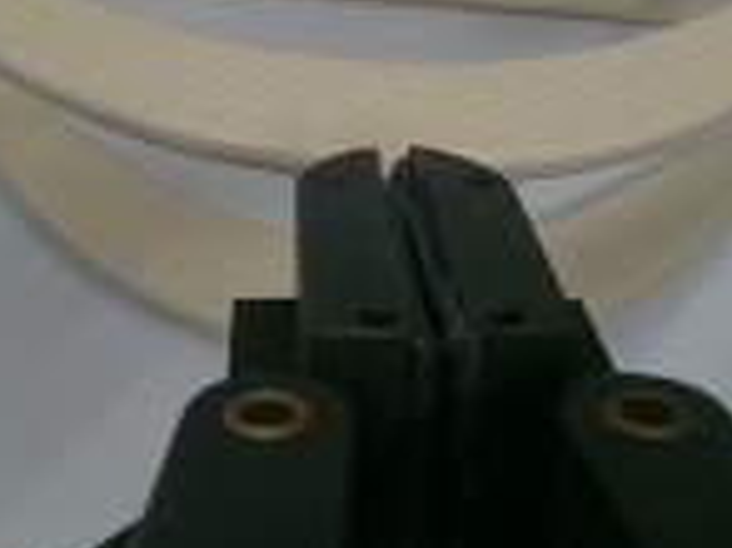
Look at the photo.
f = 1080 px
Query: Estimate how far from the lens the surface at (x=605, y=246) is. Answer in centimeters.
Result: 17.5
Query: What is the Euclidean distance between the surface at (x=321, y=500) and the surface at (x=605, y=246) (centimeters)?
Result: 11.9
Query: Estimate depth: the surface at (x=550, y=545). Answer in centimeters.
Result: 7.9
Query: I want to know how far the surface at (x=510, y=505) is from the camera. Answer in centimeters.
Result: 8.0
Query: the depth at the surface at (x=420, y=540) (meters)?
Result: 0.084
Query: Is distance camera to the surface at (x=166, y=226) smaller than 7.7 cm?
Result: No.
